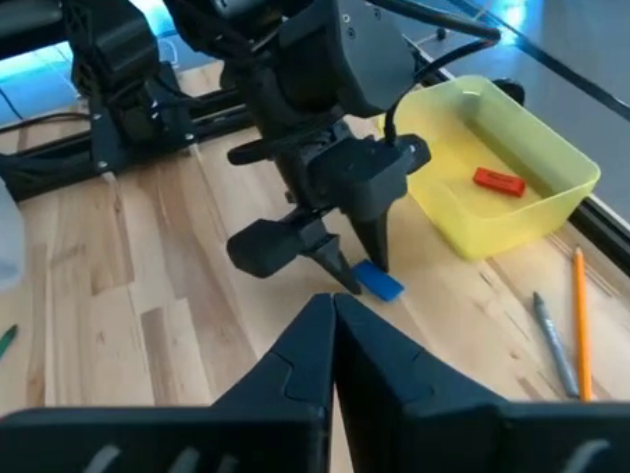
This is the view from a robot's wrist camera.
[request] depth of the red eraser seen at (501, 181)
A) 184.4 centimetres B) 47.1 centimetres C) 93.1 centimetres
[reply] B
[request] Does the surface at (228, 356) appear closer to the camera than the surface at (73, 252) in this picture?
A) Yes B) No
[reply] A
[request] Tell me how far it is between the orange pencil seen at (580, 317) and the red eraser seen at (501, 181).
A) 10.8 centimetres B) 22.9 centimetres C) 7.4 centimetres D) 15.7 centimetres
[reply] D
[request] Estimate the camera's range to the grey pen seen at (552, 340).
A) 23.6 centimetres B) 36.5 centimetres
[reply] B
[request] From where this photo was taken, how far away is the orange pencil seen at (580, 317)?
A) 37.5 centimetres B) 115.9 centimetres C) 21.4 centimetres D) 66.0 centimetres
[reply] A
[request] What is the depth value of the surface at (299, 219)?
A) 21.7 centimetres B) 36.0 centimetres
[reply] B
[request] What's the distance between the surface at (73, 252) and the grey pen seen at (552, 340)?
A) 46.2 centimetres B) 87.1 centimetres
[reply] A
